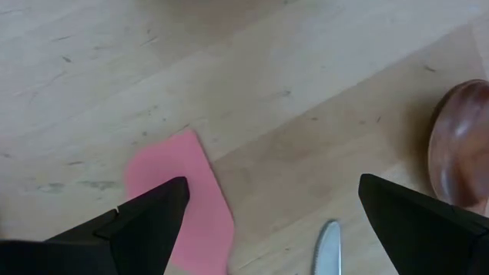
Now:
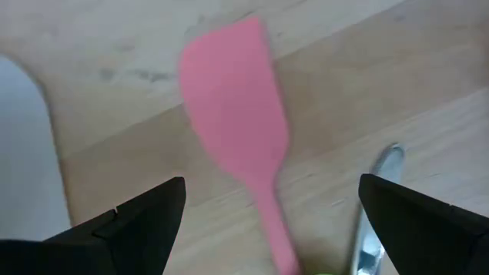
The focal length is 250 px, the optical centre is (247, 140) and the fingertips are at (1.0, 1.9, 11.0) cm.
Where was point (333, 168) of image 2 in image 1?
[279, 248]
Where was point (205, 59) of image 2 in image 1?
[150, 166]
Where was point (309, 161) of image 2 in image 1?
[256, 245]
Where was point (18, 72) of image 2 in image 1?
out of view
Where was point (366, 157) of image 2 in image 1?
[307, 234]
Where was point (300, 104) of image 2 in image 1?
[240, 196]
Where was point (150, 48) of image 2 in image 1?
[97, 160]
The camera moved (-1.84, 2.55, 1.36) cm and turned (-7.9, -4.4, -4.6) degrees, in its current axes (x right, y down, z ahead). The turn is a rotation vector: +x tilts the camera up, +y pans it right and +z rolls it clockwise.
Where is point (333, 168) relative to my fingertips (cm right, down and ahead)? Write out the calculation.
Same point in image 1: (279, 248)
Lens distortion: small
Corrected for the turn = (279, 248) rotated by (7.9, 4.4, 4.6) degrees = (290, 213)
Parallax in y = 213 - 168 = 45 px
Pixels from centre = 213 - 140 = 73 px
Depth = (focal length · move down - pixels from centre · move ahead) / parallax = (250 · 2.55 - 73 · 1.36) / 45 = (637.5 - 99.28) / 45 = 538.22 / 45 = 12.0 cm
Right of the camera = (x - centre x) · depth / focal length = (333 - 247) · 12.0 / 250 = 4.1 cm
Down from the camera = (y - centre y) · depth / focal length = (168 - 140) · 12.0 / 250 = 1.3 cm
Offset = (right, down, depth) - fingertips = (4.1, 1.3, 12.0) - (1.0, 1.9, 11.0) = (3.1, -0.6, 1.0) cm
Between the fingers? maybe
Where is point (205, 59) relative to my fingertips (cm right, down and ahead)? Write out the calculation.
Same point in image 1: (150, 166)
Lens distortion: small
Corrected for the turn = (150, 166) rotated by (7.9, 4.4, 4.6) degrees = (171, 124)
Parallax in y = 124 - 59 = 65 px
Pixels from centre = 124 - 140 = -16 px
Depth = (focal length · move down - pixels from centre · move ahead) / parallax = (250 · 2.55 - (-16) · 1.36) / 65 = (637.5 - (-21.76)) / 65 = 659.26 / 65 = 10.1 cm
Right of the camera = (x - centre x) · depth / focal length = (205 - 247) · 10.1 / 250 = -1.7 cm
Down from the camera = (y - centre y) · depth / focal length = (59 - 140) · 10.1 / 250 = -3.3 cm
Offset = (right, down, depth) - fingertips = (-1.7, -3.3, 10.1) - (1.0, 1.9, 11.0) = (-2.7, -5.2, -0.9) cm
Between the fingers? no
